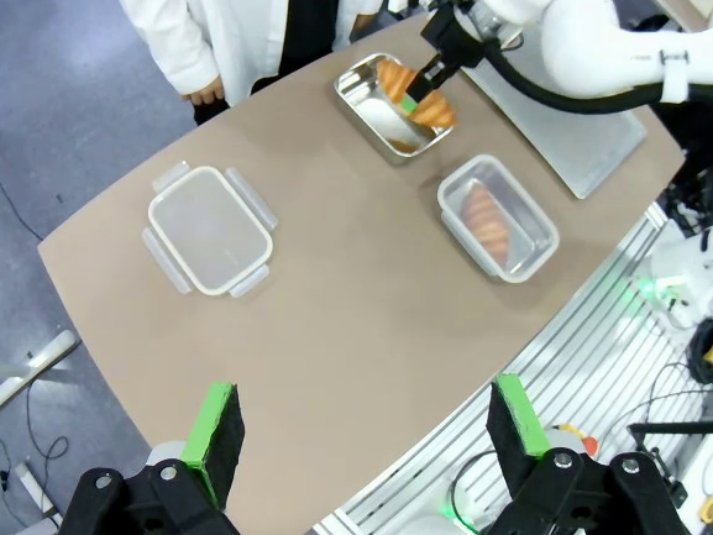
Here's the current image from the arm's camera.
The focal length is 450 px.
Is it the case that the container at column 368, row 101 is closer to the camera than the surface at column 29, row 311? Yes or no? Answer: yes
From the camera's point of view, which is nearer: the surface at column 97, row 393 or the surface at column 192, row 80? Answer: surface at column 192, row 80
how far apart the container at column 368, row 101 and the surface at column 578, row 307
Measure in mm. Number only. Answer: 525
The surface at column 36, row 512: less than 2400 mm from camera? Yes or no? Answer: yes
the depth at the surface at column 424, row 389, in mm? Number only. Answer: 630
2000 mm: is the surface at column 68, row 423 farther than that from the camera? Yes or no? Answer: no
